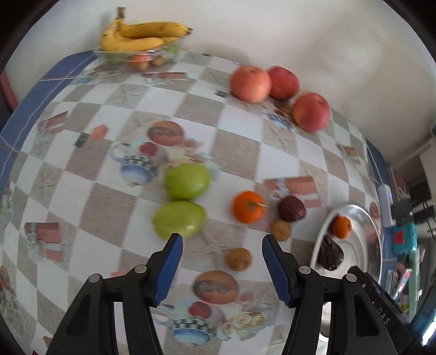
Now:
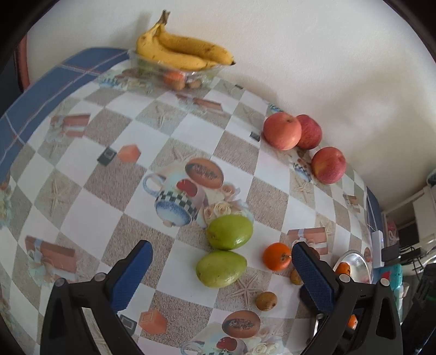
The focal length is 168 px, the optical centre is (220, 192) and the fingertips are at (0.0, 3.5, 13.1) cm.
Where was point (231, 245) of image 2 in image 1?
[185, 194]
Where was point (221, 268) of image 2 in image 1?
[172, 217]
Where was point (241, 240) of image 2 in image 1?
[196, 189]
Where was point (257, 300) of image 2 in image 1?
[228, 257]
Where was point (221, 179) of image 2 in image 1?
[181, 135]
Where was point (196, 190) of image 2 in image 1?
[156, 150]
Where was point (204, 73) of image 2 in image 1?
[161, 49]
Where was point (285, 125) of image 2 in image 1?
[248, 75]
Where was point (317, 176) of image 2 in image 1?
[299, 124]
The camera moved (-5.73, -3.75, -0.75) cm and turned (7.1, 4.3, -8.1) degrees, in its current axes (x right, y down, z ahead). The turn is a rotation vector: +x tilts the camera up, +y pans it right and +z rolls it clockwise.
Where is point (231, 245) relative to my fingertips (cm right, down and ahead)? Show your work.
Same point in image 1: (185, 194)
Lens distortion: small
Without the rotation = (185, 194) rotated by (-7.1, -4.3, 8.1) degrees = (170, 209)
Shift in x = 170 - 231 = -61 px
Pixels from centre = 170 - 220 = -50 px
Depth = (focal length × move right - pixels from centre × move ahead) / shift = (168 × (-5.73) - (-50) × (-0.75)) / (-61) = (-962.64 - 37.5) / (-61) = -1000.14 / (-61) = 16.4 cm
Right of the camera ≈ 1.1 cm
Down from the camera ≈ 5.5 cm
Offset = (right, down, depth) - fingertips = (1.1, 5.5, 16.4) - (0.0, 3.5, 13.1) = (1.1, 2.0, 3.3) cm
Between the fingers? no
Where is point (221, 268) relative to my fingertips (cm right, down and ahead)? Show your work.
Same point in image 1: (172, 217)
Lens distortion: small
Without the rotation = (172, 217) rotated by (-7.1, -4.3, 8.1) degrees = (152, 231)
Shift in x = 152 - 221 = -69 px
Pixels from centre = 152 - 220 = -68 px
Depth = (focal length × move right - pixels from centre × move ahead) / shift = (168 × (-5.73) - (-68) × (-0.75)) / (-69) = (-962.64 - 51) / (-69) = -1013.64 / (-69) = 14.7 cm
Right of the camera ≈ 0.1 cm
Down from the camera ≈ 7.2 cm
Offset = (right, down, depth) - fingertips = (0.1, 7.2, 14.7) - (0.0, 3.5, 13.1) = (0.1, 3.7, 1.6) cm
Between the fingers? no
